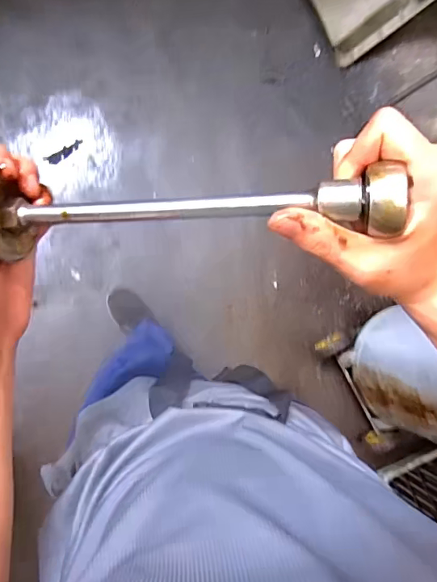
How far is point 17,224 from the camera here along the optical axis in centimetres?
32.3

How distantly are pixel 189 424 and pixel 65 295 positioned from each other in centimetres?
105.6

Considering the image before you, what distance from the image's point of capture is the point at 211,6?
1506mm

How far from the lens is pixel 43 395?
1.35 metres

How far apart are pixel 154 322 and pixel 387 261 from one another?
1085 mm

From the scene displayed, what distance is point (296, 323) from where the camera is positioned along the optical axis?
1.50 metres

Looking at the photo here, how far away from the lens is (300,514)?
31.5cm

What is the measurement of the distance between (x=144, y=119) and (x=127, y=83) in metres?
0.12

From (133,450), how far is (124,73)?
1.32 m

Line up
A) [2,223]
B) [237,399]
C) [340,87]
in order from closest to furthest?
[2,223] → [237,399] → [340,87]

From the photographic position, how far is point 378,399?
1321 millimetres

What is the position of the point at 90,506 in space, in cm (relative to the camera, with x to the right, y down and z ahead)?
(-11.3, 19.1, 40.9)

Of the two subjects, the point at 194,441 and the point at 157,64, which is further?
the point at 157,64

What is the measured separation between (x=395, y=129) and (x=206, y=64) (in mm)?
1367

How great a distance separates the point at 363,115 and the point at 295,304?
2.182 feet

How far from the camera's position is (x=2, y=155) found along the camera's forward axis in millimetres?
311

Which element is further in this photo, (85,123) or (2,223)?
(85,123)

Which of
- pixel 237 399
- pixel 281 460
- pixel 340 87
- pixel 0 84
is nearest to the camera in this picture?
pixel 281 460

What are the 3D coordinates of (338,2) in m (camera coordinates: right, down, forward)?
(0.359, -0.868, 1.456)

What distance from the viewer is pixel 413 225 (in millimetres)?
271

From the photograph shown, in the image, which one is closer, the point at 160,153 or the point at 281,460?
the point at 281,460

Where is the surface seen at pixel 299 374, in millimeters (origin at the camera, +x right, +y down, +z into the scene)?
(247, 259, 1469)

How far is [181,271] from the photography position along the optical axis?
1.39 m
